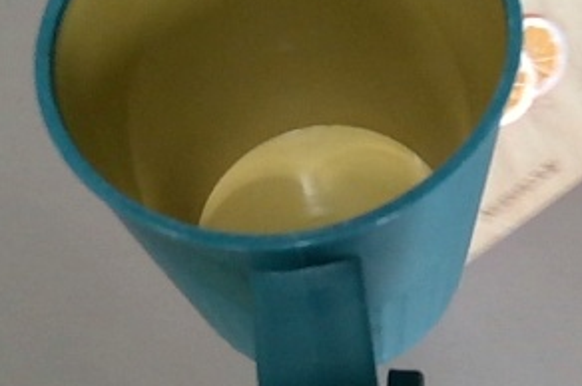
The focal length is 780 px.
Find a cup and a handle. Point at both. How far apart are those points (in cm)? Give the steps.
Cup: pixel (278, 50), depth ≈ 19.1 cm
Handle: pixel (313, 339), depth ≈ 12.0 cm
Difference in the image plane ≈ 5.6 cm
Depth difference = 19.1 − 12.0 = 7.1 cm
Total distance = √(difference in the image plane² + depth difference²) = √(5.6² + 7.1²) = 9.0 cm
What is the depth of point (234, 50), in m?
0.183
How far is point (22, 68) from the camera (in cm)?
46.1
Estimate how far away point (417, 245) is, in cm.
12.9
